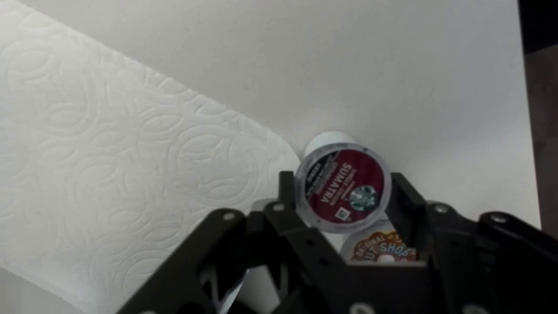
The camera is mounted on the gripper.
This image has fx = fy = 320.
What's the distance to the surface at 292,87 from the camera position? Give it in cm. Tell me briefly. The surface at 292,87 sits 18.6cm from the camera.
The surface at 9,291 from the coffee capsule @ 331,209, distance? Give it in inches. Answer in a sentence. In the real scene, the surface at 9,291 and the coffee capsule @ 331,209 are separated by 10.4in, point to point.
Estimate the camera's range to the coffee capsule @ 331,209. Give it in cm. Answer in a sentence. The range from the camera to the coffee capsule @ 331,209 is 15.7cm.
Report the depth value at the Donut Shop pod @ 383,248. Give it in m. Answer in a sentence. Relative to the camera, the Donut Shop pod @ 383,248 sits at a depth of 0.168m.
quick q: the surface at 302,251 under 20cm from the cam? yes
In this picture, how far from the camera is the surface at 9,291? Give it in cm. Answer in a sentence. Looking through the camera, the surface at 9,291 is about 24.8cm away.
